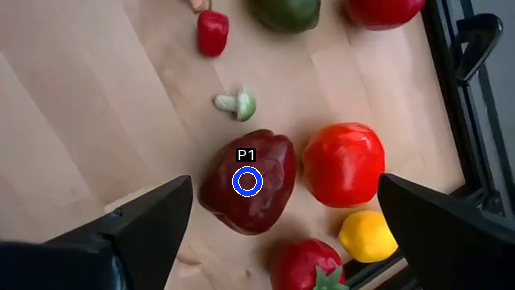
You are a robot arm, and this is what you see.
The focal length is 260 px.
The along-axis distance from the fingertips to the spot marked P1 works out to 7.4 centimetres.
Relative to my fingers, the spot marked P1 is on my left.
